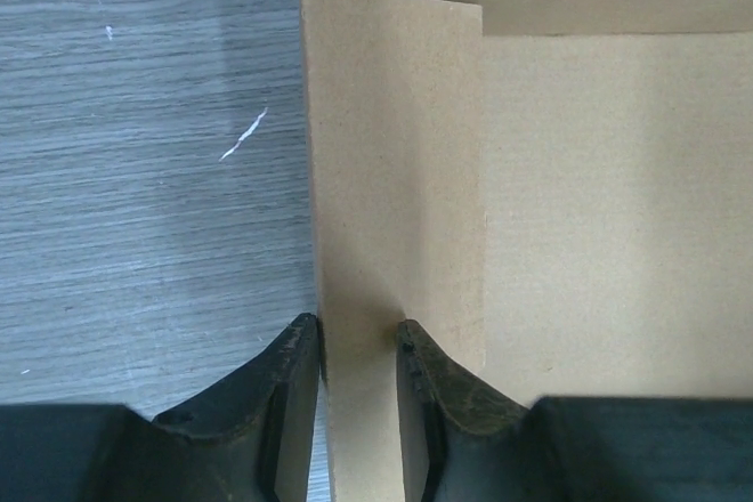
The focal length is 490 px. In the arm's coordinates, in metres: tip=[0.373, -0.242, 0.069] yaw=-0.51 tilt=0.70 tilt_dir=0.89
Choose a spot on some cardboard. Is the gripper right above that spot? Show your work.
Cardboard: pixel (579, 187)
Where the gripper would land: (354, 330)
Offset right in the image ≈ 0.098 m
Offset up in the image ≈ 0.041 m
Image right, in the arm's axes = (cos(yaw), sin(yaw)) = (cos(-0.51), sin(-0.51)) = (0.873, -0.488)
Image up, in the arm's axes = (-sin(yaw), cos(yaw)) = (0.488, 0.873)
Move = offset right * image right + offset up * image up = 0.098 * (0.873, -0.488) + 0.041 * (0.488, 0.873) = (0.106, -0.012) m
Target = tip + move = (0.373, -0.242) + (0.106, -0.012) = (0.479, -0.254) m
Length of the move = sqrt(0.106^2 + (-0.012)^2) = 0.107 m
Lined up (within 0.02 m)? 0.107 >= 0.02, so no
